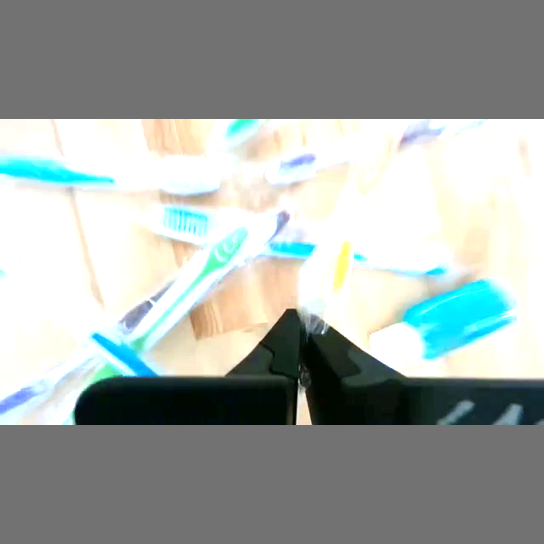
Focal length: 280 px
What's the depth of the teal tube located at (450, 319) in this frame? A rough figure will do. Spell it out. seven inches
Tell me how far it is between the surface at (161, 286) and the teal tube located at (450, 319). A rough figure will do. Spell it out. seven inches
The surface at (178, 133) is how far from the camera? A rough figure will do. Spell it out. six inches
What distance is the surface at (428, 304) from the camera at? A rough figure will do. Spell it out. seven inches
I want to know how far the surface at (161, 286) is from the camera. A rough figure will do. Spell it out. six inches
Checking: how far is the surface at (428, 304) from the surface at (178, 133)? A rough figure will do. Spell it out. seven inches
